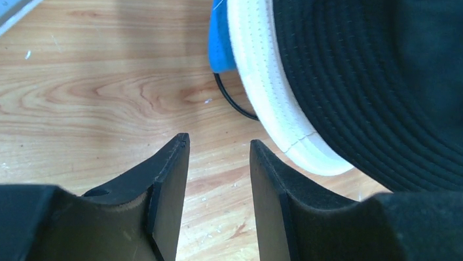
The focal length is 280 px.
Fingertips: closer than 3 cm to the blue hat at (221, 27)? (yes/no)
Answer:
No
